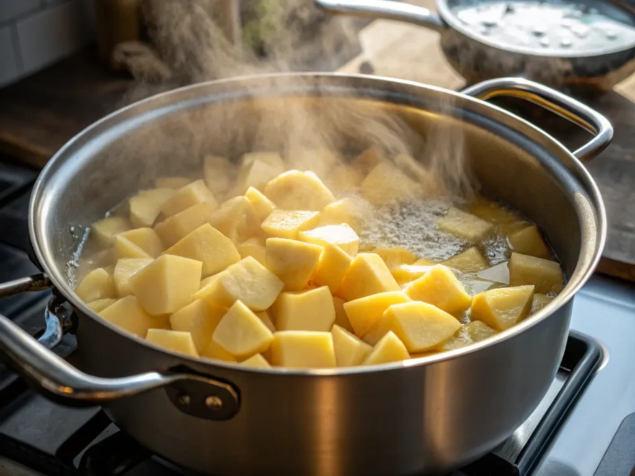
Q1. What's the distance to the yellow potato piece at pixel <420, 325> from the camera position, in metres? Reply in plain English.
A1. From the look of it, the yellow potato piece at pixel <420, 325> is 0.517m from the camera.

Q2. Tell me the distance from the viewpoint to the diced potato at pixel <244, 286>. Answer in metres. Reply in plain English.
A2. The range from the camera to the diced potato at pixel <244, 286> is 0.530m.

Q3. Estimate the distance from the camera to the saucepan handle at pixel <552, 105>. Answer in metres. Reply in plain English.
A3. Seen from the camera, the saucepan handle at pixel <552, 105> lies at a depth of 0.625m.

Q4. The spot at <297, 96> is how far from the camera, in metres? Reply in plain English.
A4. The spot at <297, 96> lies at roughly 0.671m from the camera.

Q5. Which is farther from the spot the photo was taken from, the spot at <273, 263> or the spot at <377, 144>? Reply in plain English.
A5. Ranking the spot at <273, 263> and the spot at <377, 144> by depth, the farther comes out as the spot at <377, 144>.

Q6. Estimate how far from the lens the spot at <630, 299> is. Answer in metres. Reply in plain English.
A6. The camera sees the spot at <630, 299> at a depth of 0.635m.

Q7. How much is the distance from the diced potato at pixel <244, 286> to the spot at <297, 96>, in metres? Reply in plain English.
A7. A straight line from the diced potato at pixel <244, 286> to the spot at <297, 96> would be 0.181m long.

